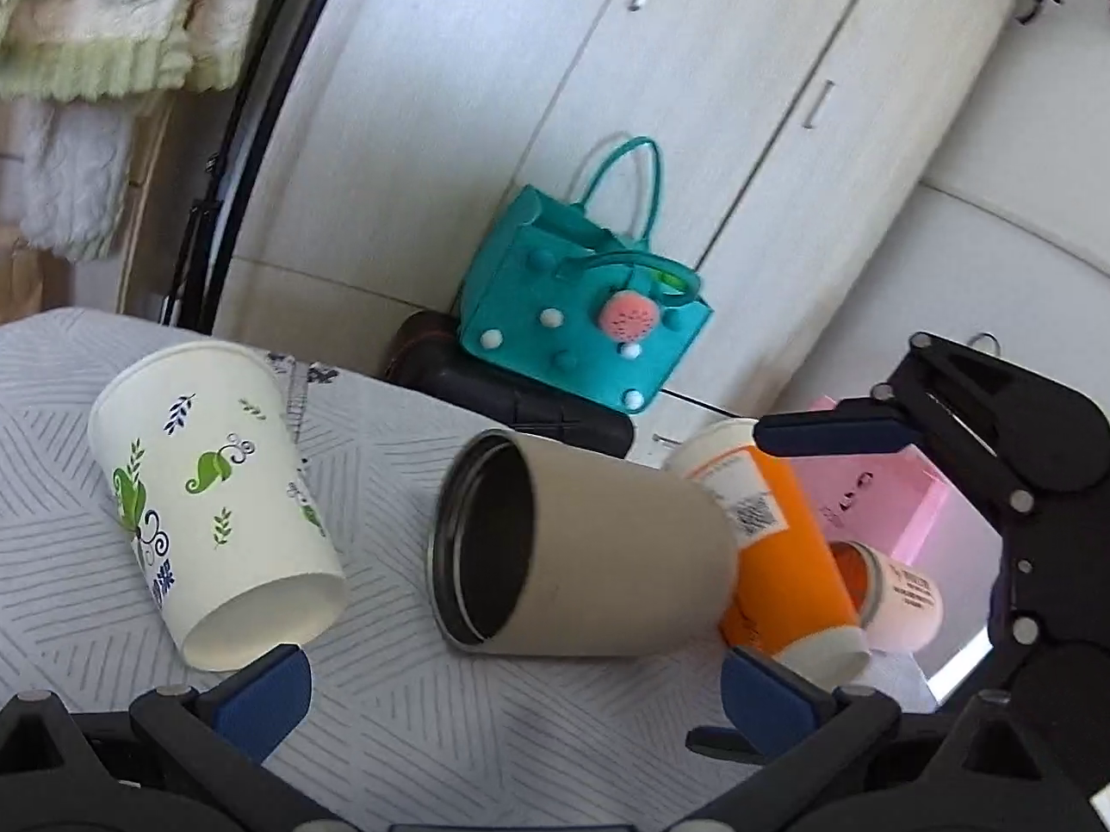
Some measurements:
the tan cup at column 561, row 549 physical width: 0.068 m
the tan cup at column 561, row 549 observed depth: 0.187 m
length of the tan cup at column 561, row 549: 0.115 m
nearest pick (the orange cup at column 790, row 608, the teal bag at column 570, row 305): The orange cup
